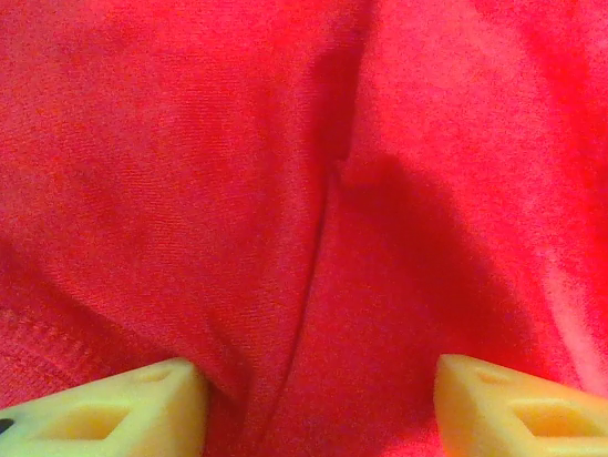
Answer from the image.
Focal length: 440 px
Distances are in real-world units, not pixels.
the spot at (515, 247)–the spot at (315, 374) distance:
4.8 cm.
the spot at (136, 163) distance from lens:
8.5 cm.
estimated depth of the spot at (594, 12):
8.5 cm.
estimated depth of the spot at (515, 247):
8.7 cm.
